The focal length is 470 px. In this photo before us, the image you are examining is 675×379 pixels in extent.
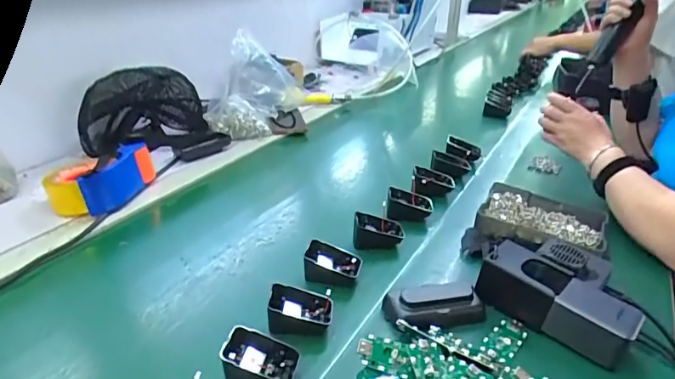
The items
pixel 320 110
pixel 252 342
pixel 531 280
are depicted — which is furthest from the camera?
pixel 320 110

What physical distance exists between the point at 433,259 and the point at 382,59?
1.000 metres

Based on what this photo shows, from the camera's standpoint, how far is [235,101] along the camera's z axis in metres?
0.974

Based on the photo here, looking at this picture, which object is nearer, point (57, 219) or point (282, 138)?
point (57, 219)

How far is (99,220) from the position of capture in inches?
26.98

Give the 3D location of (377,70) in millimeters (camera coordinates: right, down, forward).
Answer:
(126, -377, 1509)

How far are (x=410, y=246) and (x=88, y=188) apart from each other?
0.465 meters

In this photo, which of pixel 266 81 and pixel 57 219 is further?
pixel 266 81

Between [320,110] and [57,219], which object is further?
[320,110]

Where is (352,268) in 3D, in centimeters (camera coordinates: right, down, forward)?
(1.8, 9.6, 57.8)

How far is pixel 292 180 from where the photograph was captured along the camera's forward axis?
1.086 meters

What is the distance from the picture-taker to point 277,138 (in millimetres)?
1023

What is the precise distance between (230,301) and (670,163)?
2.373ft

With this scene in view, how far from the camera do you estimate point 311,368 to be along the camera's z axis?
1.532 ft

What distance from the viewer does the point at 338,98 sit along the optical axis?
123.8 centimetres

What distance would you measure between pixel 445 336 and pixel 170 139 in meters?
0.734

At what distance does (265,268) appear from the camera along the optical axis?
61.4 centimetres

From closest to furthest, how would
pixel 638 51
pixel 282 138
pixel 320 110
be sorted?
pixel 638 51
pixel 282 138
pixel 320 110

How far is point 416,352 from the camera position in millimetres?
435

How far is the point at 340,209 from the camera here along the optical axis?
1.099 m

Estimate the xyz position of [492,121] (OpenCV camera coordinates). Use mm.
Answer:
(397, -173, 1215)

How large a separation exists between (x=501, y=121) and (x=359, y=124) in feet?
1.225

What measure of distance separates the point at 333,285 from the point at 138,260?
1.196 ft
